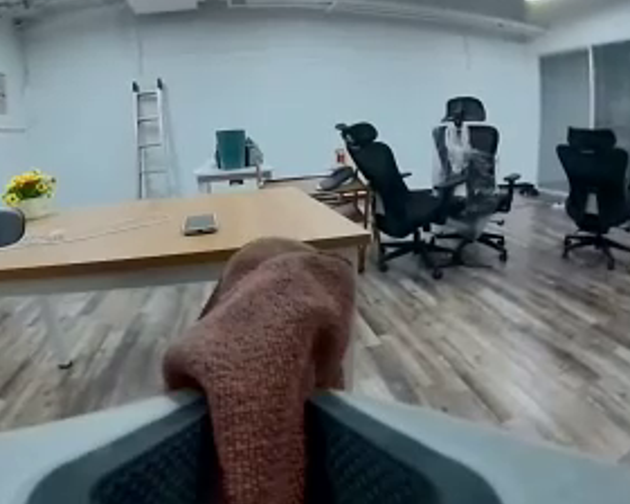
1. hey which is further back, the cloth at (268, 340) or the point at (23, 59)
The point at (23, 59)
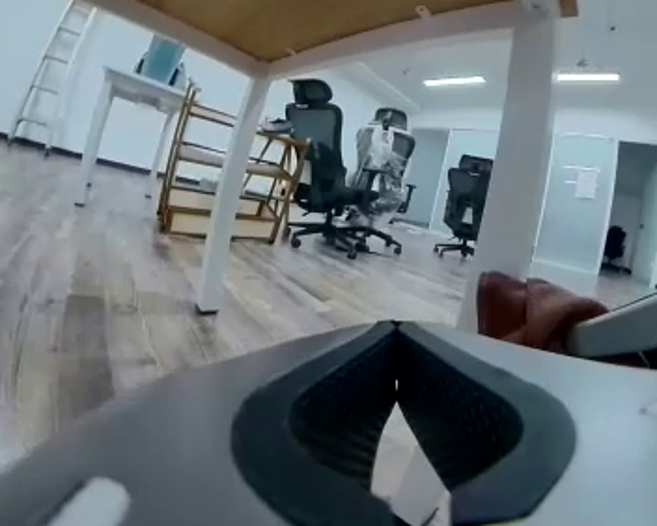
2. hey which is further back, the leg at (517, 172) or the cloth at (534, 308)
The leg
